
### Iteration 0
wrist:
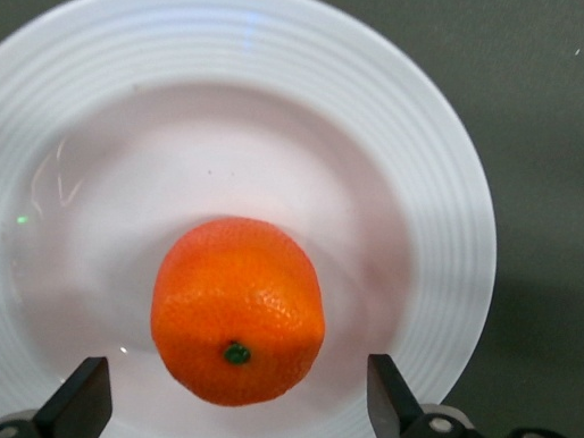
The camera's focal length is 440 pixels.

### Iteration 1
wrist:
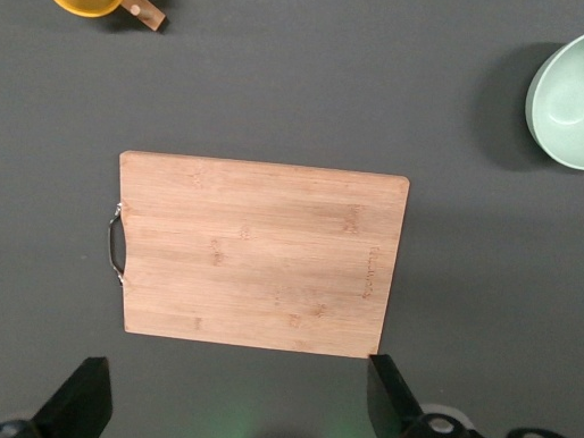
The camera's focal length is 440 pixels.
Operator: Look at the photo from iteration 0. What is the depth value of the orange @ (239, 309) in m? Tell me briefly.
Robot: The camera is separated from the orange @ (239, 309) by 0.143 m.
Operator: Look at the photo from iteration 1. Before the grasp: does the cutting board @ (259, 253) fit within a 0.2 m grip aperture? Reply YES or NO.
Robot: NO
